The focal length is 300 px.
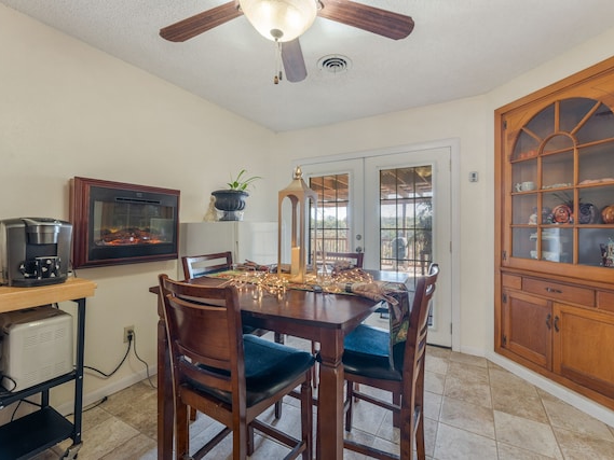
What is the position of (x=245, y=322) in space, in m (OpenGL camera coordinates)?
(-0.25, -0.38, -1.22)

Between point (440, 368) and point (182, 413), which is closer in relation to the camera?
point (182, 413)

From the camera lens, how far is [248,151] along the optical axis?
348 cm

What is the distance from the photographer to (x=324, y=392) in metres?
1.09

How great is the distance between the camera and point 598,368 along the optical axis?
1842mm

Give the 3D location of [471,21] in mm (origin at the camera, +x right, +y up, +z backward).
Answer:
(994, 1264, -1743)

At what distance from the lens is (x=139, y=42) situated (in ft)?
6.77

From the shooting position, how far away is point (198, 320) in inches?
42.4

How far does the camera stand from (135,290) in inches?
93.8

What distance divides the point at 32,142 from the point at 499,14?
2.87 meters

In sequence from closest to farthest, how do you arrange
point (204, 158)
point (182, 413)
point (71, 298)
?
point (182, 413), point (71, 298), point (204, 158)

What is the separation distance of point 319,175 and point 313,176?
10 centimetres

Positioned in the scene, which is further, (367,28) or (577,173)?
(577,173)

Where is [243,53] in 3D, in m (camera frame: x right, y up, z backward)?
(-0.45, 1.26, -2.15)

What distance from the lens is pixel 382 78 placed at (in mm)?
2441

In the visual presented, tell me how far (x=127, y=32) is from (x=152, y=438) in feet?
8.16

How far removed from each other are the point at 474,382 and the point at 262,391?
1.95m

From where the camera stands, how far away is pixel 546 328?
215 cm

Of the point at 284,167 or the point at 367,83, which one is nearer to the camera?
the point at 367,83

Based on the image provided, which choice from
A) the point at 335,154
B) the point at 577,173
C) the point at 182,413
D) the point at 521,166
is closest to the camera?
the point at 182,413

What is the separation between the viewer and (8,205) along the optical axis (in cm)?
180

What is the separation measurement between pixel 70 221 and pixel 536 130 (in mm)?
3465

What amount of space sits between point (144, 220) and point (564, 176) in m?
3.22
